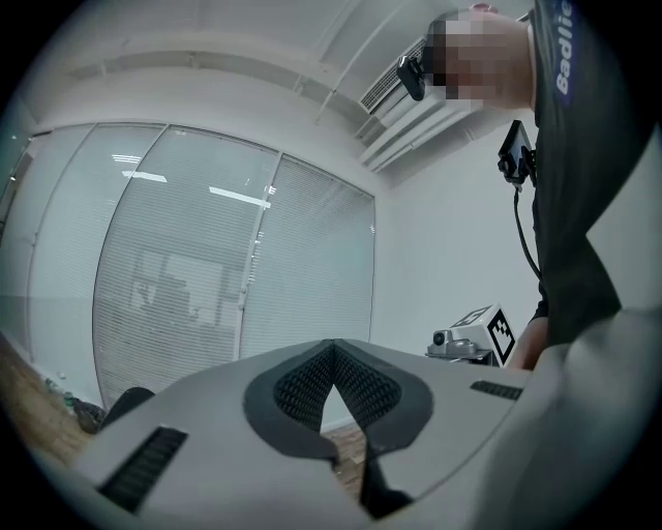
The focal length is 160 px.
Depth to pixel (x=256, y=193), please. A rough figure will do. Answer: Approx. 108 cm
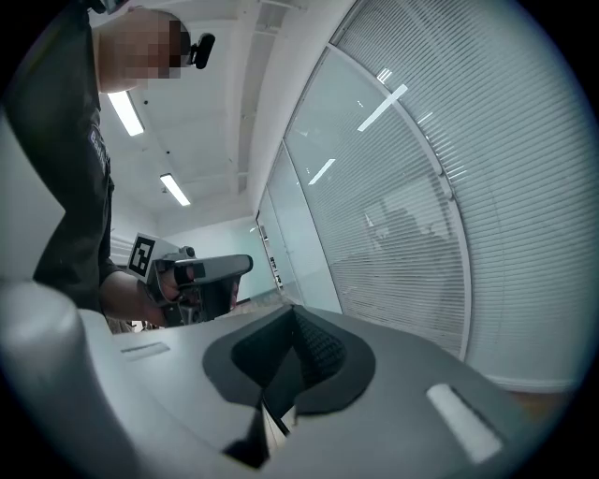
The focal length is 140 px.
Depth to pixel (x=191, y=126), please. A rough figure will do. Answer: Approx. 169 cm
